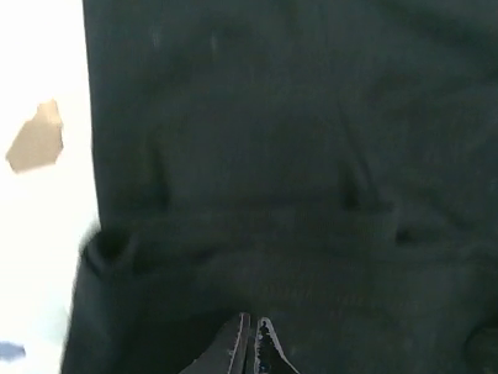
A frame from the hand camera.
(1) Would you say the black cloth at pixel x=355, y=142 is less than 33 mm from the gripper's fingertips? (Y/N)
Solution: N
